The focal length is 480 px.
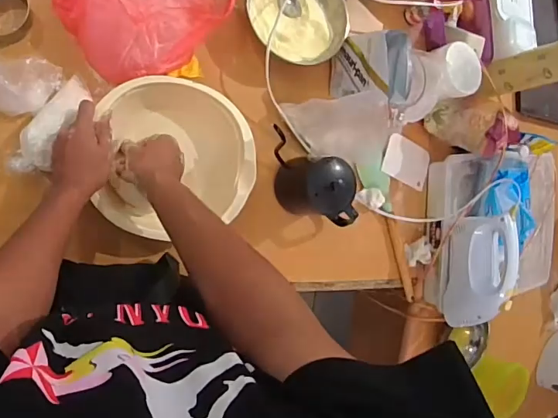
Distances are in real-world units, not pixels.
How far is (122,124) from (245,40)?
23.7 centimetres

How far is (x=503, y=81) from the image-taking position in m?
0.816

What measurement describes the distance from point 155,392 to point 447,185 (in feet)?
2.156

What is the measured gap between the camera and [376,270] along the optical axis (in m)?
0.839

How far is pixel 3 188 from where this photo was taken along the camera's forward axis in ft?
1.955

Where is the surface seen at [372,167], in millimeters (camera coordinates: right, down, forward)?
(163, -67, 814)

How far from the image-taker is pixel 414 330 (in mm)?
883

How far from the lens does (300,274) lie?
0.810 meters

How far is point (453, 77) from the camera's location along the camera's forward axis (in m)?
0.729

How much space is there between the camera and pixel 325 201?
67.4 centimetres

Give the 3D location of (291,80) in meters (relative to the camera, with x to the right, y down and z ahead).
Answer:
(0.024, -0.200, 0.734)

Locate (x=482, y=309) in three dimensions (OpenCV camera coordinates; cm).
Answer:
(35.4, 17.8, 75.4)

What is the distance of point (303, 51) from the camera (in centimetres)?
72.8

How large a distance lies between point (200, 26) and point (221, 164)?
20.2cm

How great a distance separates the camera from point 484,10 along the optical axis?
0.862 meters

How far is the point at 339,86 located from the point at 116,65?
14.22 inches

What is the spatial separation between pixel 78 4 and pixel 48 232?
0.329m
